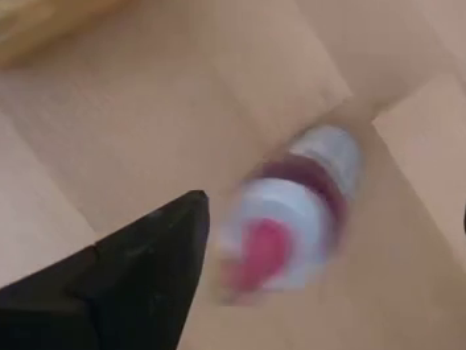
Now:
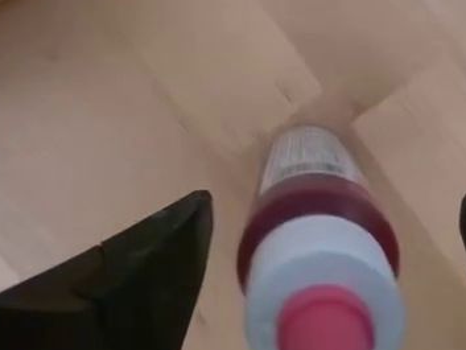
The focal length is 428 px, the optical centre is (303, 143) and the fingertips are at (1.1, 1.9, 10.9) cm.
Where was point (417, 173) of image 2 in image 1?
[421, 162]
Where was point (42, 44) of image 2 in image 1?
[138, 46]
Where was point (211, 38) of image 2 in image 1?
[267, 49]
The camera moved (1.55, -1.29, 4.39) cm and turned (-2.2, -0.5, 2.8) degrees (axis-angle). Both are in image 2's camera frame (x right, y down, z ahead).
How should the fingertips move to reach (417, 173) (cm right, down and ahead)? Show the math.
Same point in image 1: (421, 162)
Lens distortion: small
Without the rotation = (421, 162) rotated by (2.2, 0.5, -2.8) degrees = (425, 140)
Shift in y = 140 - 173 = -33 px
Pixels from centre = 140 - 143 = -3 px
Depth = (focal length * move down - pixels from centre * move ahead) / shift = (428 * (-1.29) - (-3) * 4.39) / (-33) = (-552.12 - (-13.17)) / (-33) = -538.95 / (-33) = 16.3 cm
Right of the camera = (x - centre x) * depth / focal length = (417 - 303) * 16.3 / 428 = 4.3 cm
Down from the camera = (y - centre y) * depth / focal length = (173 - 143) * 16.3 / 428 = 1.1 cm
Offset = (right, down, depth) - fingertips = (4.3, 1.1, 16.3) - (1.1, 1.9, 10.9) = (3.2, -0.8, 5.4) cm
Would the fingertips close on that exact spot? no
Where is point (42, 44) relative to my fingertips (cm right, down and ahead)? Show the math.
Same point in image 1: (138, 46)
Lens distortion: small
Without the rotation = (138, 46) rotated by (2.2, 0.5, -2.8) degrees = (136, 37)
Shift in x = 136 - 42 = 94 px
Pixels from centre = 136 - 303 = -167 px
Depth = (focal length * move right - pixels from centre * move ahead) / shift = (428 * 1.55 - (-167) * 4.39) / 94 = (663.4 - (-733.13)) / 94 = 1396.53 / 94 = 14.9 cm
Right of the camera = (x - centre x) * depth / focal length = (42 - 303) * 14.9 / 428 = -9.1 cm
Down from the camera = (y - centre y) * depth / focal length = (44 - 143) * 14.9 / 428 = -3.4 cm
Offset = (right, down, depth) - fingertips = (-9.1, -3.4, 14.9) - (1.1, 1.9, 10.9) = (-10.2, -5.3, 4.0) cm
Would the fingertips close on that exact spot? no
